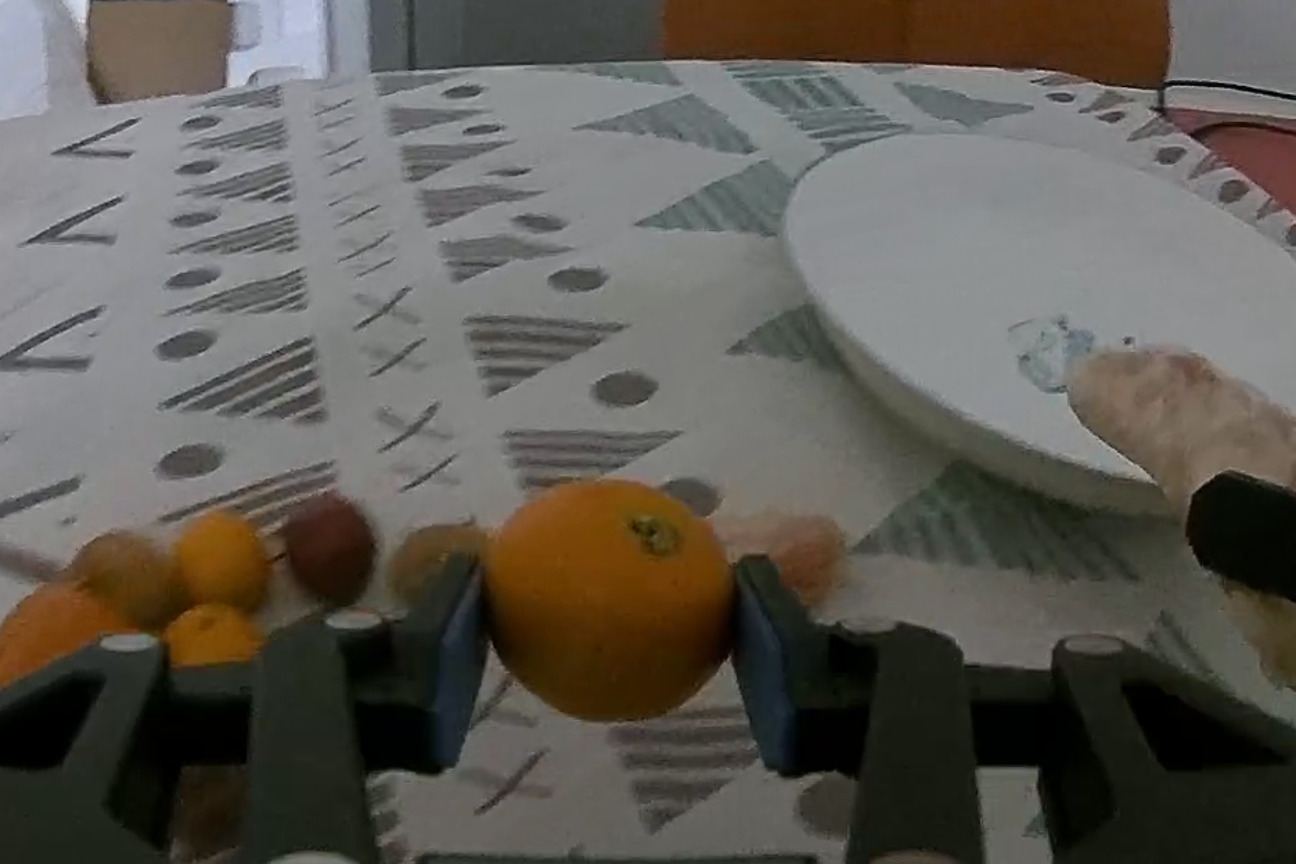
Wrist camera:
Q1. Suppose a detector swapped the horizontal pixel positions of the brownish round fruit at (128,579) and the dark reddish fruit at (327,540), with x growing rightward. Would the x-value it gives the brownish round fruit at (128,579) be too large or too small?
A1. too large

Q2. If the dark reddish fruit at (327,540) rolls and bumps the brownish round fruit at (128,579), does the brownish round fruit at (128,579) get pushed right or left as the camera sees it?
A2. left

